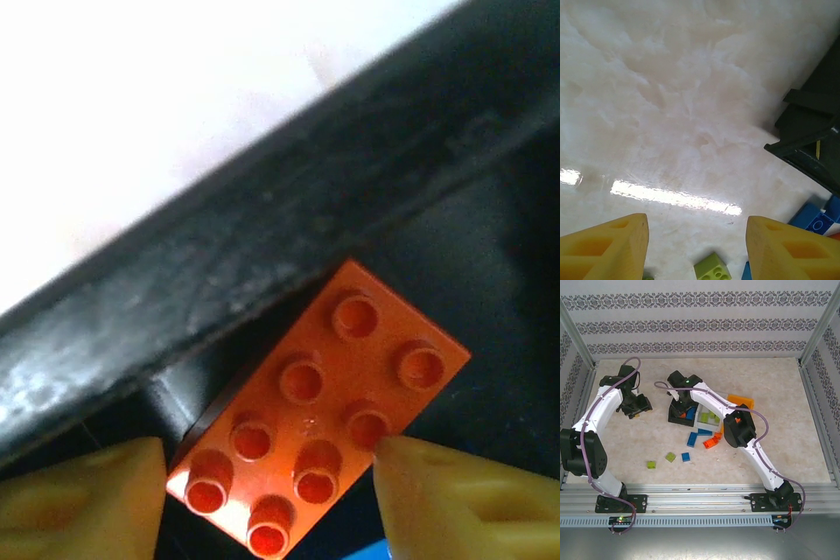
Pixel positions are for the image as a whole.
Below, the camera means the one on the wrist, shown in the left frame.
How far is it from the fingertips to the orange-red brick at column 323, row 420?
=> 1.3 cm
